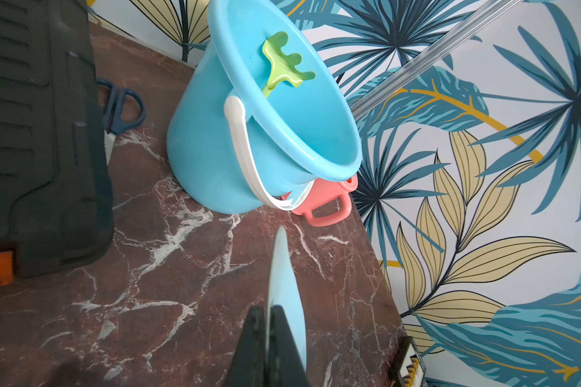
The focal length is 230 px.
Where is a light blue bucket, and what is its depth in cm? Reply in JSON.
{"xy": [288, 141], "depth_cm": 16.8}
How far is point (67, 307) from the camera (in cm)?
18.4
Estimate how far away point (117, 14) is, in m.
0.339
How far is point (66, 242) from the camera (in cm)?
14.4
